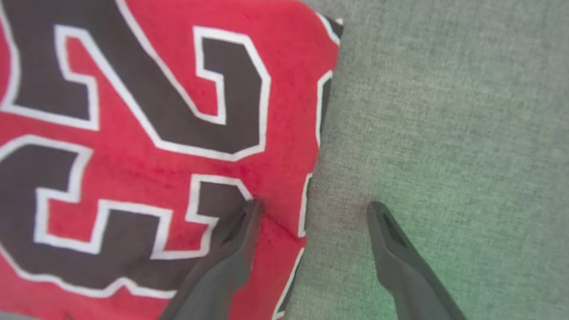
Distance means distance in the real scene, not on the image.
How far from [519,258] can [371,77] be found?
0.276ft

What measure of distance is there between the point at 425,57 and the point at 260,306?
0.353ft

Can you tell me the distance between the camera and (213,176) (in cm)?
10.0

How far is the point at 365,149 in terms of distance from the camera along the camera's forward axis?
0.302 feet

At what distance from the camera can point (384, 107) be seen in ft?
0.29

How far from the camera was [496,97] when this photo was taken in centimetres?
8.4

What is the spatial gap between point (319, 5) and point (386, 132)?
49 mm

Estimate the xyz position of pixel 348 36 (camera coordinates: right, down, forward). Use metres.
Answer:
(0.022, -0.042, 0.090)

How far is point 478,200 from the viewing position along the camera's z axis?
88mm

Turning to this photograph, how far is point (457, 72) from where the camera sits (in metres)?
0.09

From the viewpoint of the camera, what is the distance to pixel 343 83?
0.09 metres

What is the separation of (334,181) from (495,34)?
0.07 m

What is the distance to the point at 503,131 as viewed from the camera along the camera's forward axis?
0.09 meters

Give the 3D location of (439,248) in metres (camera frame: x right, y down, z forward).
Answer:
(0.056, 0.032, 0.092)
